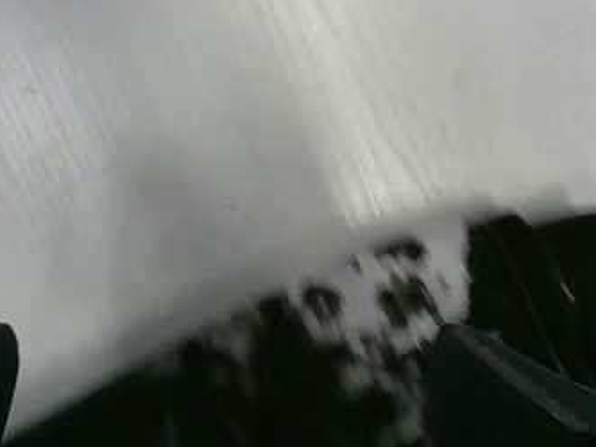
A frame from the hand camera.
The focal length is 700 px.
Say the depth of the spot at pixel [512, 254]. About 209 mm.
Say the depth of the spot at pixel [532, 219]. About 212 mm.
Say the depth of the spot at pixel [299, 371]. About 203 mm.
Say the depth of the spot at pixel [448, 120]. About 206 mm.
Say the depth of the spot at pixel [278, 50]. About 200 mm.
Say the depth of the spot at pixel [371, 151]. About 205 mm.
